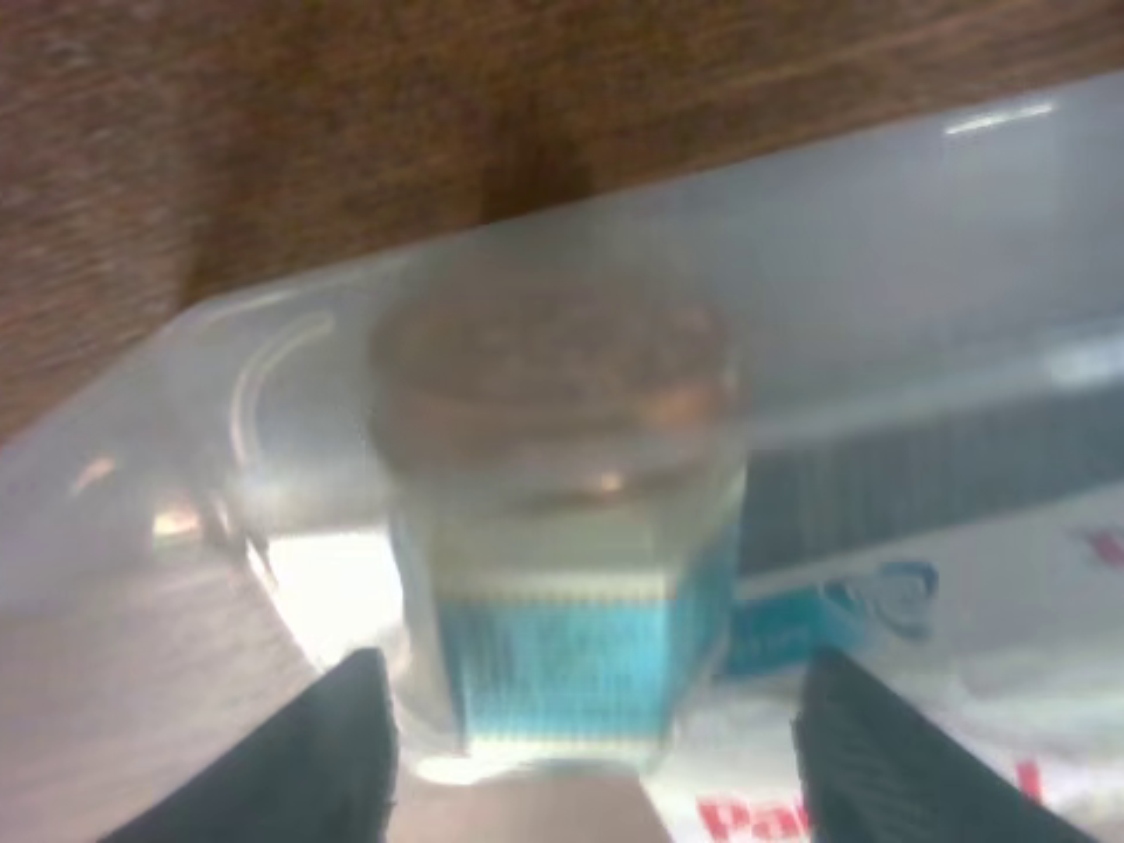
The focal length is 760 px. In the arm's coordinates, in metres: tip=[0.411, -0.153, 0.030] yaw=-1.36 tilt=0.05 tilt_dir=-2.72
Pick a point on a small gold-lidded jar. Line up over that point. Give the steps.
Small gold-lidded jar: pixel (558, 382)
Spot straight below the gripper: (597, 520)
Offset right in the picture ≈ -0.006 m
Offset up in the picture ≈ 0.026 m
Picture right, in the arm's axes = (cos(yaw), sin(yaw)) = (cos(-1.36), sin(-1.36)) = (0.209, -0.978)
Picture up, in the arm's axes = (-sin(yaw), cos(yaw)) = (0.978, 0.209)
Move = offset right × picture right + offset up × picture up = -0.006 × (0.209, -0.978) + 0.026 × (0.978, 0.209) = (0.024, 0.011) m
Target = tip + move = (0.411, -0.153) + (0.024, 0.011) = (0.435, -0.142) m
Distance to move = √(0.024² + 0.011²) = 0.026 m
Lined up to begin with (within 0.02 m)? 0.026 ≥ 0.02, so no
